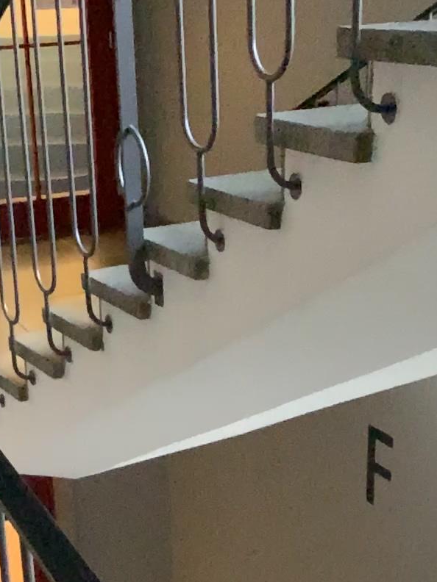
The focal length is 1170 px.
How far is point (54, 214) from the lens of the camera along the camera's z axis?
319 cm

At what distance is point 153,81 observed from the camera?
2.54m

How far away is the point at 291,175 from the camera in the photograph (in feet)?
7.46

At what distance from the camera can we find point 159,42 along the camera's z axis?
8.19 feet

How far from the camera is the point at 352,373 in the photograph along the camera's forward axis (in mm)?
2828

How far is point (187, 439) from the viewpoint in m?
3.51

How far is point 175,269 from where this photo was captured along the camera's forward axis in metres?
2.76

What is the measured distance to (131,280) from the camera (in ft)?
9.60

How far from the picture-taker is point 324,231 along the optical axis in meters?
2.18

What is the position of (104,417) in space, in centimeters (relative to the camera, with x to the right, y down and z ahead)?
(-33, 37, 341)
